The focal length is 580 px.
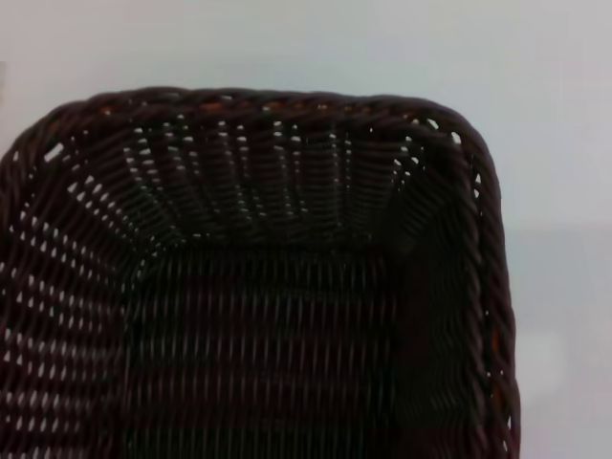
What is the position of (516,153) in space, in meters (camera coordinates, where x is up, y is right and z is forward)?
(0.050, 0.131, 0.374)

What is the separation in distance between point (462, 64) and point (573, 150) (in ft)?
0.302

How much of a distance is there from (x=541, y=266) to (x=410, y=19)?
192 millimetres

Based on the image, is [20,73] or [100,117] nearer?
[100,117]

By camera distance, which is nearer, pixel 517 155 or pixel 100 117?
pixel 100 117

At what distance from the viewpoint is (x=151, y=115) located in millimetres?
270

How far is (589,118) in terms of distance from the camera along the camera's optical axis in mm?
378

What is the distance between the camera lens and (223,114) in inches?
10.53

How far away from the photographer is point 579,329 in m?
0.340

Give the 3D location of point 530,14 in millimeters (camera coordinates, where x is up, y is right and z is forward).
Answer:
(149, 150, 403)

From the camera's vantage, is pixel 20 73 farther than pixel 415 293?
Yes

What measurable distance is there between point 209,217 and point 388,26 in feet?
0.622

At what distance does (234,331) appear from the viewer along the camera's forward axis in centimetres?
34.7

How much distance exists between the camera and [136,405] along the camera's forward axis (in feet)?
1.111

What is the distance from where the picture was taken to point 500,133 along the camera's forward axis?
0.379 metres

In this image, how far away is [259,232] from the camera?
1.152ft

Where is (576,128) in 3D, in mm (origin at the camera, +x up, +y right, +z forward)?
(66, 170, 377)

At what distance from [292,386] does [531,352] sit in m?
0.140

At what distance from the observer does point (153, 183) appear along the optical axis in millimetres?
312

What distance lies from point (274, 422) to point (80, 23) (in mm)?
310

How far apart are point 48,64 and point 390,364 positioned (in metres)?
0.311
